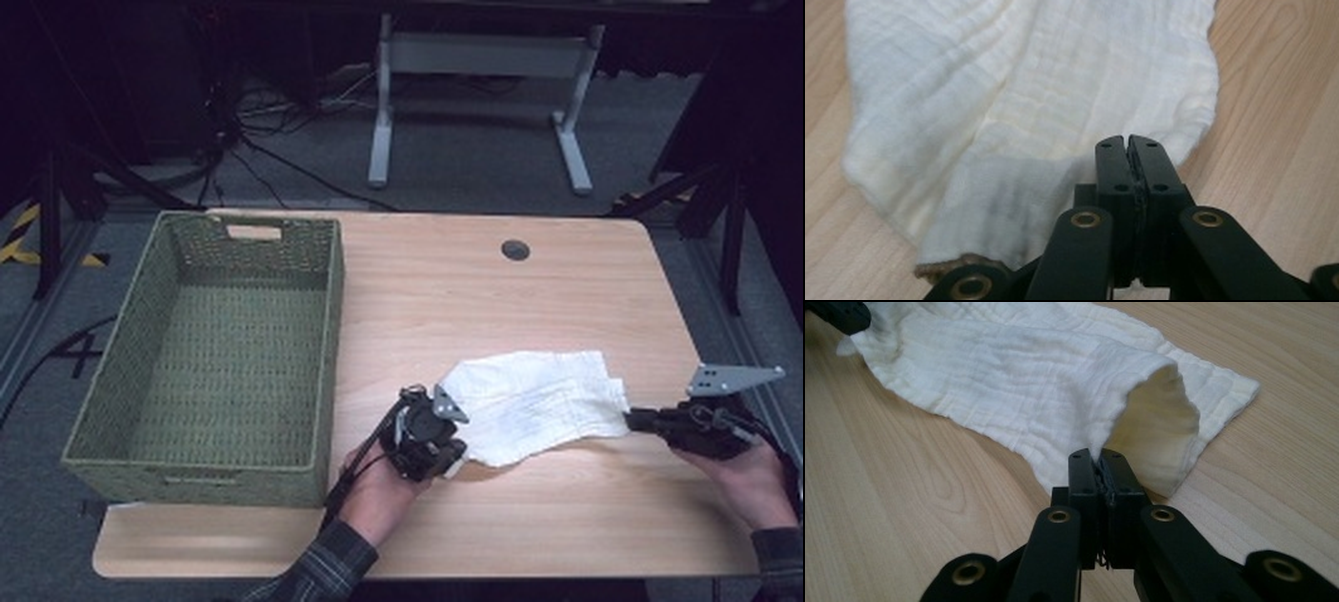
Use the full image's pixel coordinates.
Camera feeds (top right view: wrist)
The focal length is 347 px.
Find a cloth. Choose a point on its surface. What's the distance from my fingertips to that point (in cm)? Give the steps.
Where the fingertips would meet: at (1132, 177), depth ≈ 11.2 cm
Cloth: at (1027, 83), depth ≈ 14.1 cm
Ahead = object depth − fingertip depth = 14.1 − 11.2 = 2.9 cm
Right of the fingertips ≈ -4.0 cm
Down from the fingertips ≈ -3.7 cm
Total distance = √(ahead² + right² + down²) = √(2.9² + (-4.0)² + (-3.7)²) = 6.2 cm
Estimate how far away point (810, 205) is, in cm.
12.0
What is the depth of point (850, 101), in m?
0.135
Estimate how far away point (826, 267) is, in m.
0.114
